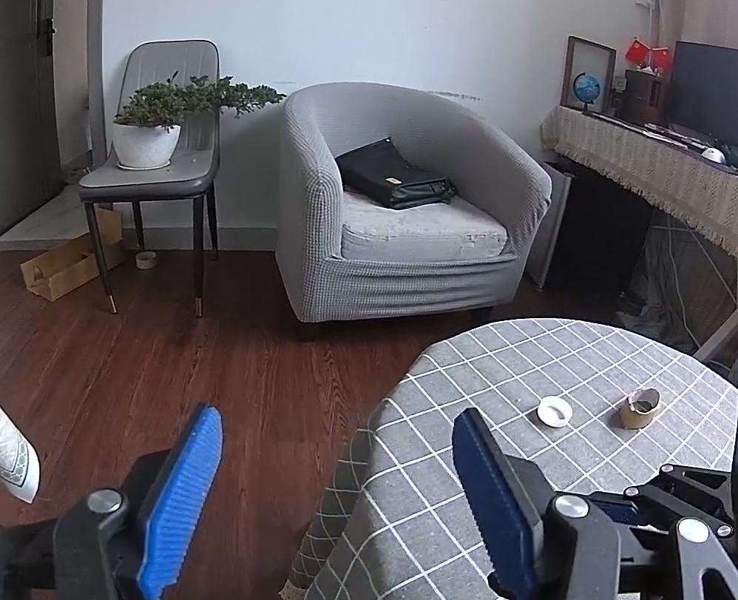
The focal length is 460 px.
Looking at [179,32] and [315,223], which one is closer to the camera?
[315,223]

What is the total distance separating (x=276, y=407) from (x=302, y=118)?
744 mm

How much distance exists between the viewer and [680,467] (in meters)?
0.20

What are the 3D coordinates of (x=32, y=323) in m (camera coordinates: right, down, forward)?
(-1.090, 0.080, 1.186)

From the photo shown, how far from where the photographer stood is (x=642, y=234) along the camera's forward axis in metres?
1.63

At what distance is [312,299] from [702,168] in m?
1.11

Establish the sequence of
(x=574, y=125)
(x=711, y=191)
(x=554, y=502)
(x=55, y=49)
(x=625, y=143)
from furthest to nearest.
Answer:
(x=55, y=49), (x=574, y=125), (x=625, y=143), (x=711, y=191), (x=554, y=502)

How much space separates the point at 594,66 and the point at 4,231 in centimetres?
288.3

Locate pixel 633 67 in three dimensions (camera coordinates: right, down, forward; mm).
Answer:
(1144, -971, 1507)

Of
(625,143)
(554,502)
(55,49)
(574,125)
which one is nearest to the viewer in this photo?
(554,502)

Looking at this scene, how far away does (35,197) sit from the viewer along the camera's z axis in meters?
2.02

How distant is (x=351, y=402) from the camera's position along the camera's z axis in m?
1.10

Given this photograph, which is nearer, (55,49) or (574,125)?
(574,125)

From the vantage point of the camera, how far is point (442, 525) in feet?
0.90

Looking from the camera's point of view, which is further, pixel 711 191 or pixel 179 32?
pixel 179 32

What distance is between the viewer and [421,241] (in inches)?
44.94

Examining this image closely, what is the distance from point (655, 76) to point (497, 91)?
69.5 cm

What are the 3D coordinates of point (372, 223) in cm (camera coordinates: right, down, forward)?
(0.9, -19.2, 113.6)

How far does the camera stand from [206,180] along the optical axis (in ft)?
3.89

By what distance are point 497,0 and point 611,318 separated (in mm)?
1284

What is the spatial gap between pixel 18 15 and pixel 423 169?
223.0 cm

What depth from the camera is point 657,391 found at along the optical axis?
1.268ft

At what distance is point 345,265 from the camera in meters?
1.11
